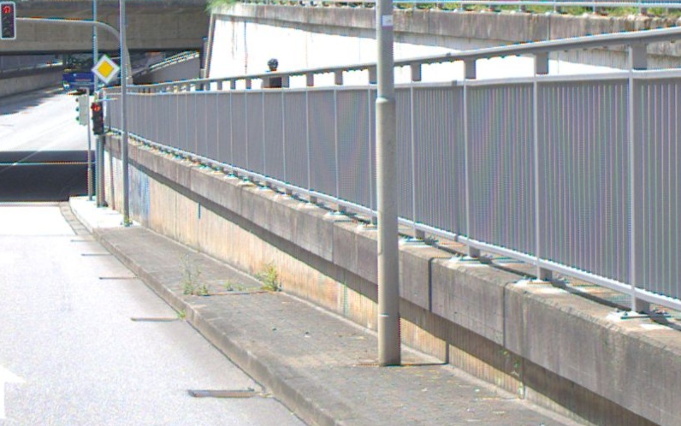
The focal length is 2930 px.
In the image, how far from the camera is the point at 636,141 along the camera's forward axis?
46.0ft

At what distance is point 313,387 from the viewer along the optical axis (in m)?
18.4

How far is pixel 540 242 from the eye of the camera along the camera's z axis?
16.7m

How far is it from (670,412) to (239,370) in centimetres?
855

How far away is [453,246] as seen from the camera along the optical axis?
2042 centimetres

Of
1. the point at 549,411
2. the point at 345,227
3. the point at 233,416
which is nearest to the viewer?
the point at 549,411

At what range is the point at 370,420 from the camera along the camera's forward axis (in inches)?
611

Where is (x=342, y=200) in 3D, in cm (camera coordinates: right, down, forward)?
(2, -12, 2780)

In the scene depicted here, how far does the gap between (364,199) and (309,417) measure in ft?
27.1

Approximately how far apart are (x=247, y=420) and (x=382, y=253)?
588 centimetres

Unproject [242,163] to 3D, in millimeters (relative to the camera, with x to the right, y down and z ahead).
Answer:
(-1412, -702, 42207)

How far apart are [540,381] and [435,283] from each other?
370 centimetres

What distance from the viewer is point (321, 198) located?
29097 mm

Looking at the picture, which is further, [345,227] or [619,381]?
[345,227]

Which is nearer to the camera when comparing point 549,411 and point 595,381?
point 595,381

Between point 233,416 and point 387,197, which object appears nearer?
point 233,416

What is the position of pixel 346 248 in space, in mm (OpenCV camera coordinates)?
(50, 308, 25610)

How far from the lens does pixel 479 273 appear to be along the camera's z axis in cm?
1794

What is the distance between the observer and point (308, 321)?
79.7ft

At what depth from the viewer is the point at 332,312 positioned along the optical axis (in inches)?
1004

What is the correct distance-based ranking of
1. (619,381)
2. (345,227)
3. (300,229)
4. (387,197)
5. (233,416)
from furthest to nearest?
(300,229), (345,227), (387,197), (233,416), (619,381)

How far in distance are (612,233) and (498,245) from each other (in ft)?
11.7

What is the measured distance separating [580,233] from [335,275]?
1198 centimetres
